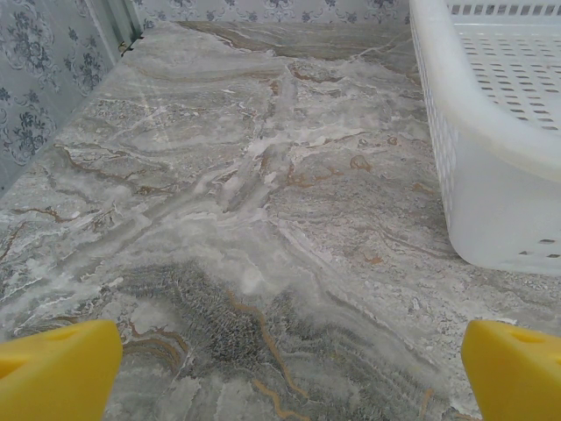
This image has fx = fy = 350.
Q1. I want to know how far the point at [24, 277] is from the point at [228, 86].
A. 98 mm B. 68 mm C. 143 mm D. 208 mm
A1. D. 208 mm

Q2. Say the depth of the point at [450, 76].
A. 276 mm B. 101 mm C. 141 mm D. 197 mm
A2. B. 101 mm

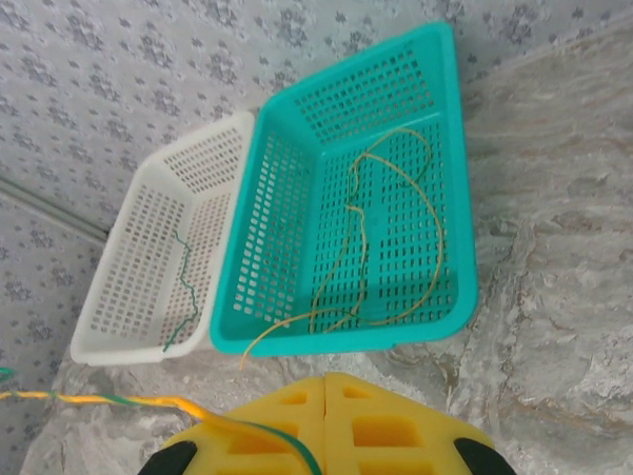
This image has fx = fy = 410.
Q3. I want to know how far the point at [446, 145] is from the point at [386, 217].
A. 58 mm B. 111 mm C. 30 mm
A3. B. 111 mm

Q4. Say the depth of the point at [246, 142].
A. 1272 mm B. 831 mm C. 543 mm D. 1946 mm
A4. C. 543 mm

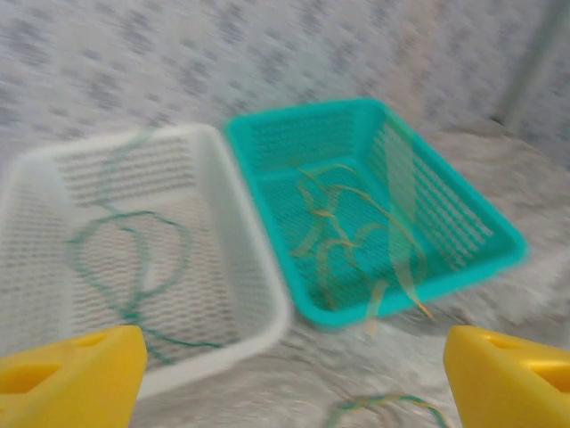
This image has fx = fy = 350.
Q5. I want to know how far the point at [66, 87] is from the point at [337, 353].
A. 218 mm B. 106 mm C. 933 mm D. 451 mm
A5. D. 451 mm

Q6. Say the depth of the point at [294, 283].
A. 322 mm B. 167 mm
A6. A. 322 mm

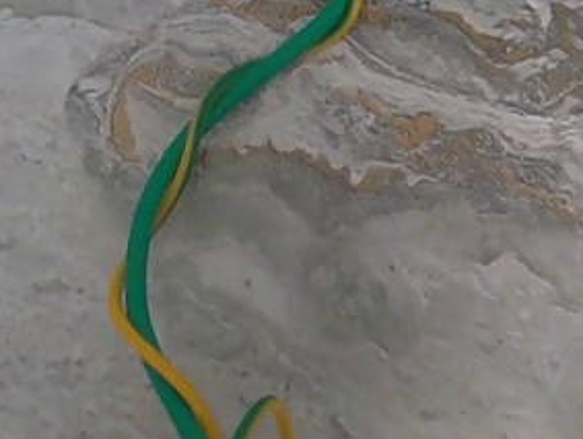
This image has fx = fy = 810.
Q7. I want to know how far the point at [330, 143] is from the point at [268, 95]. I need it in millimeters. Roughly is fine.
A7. 12 mm

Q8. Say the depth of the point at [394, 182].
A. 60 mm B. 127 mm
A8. B. 127 mm

